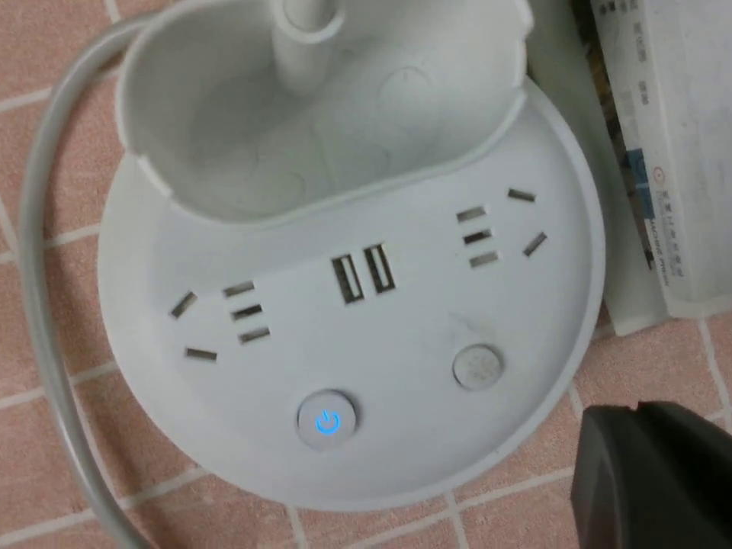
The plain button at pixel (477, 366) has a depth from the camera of 185 mm.
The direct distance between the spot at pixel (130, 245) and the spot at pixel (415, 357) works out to 79 mm.
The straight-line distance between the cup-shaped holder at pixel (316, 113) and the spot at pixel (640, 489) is 121 mm.
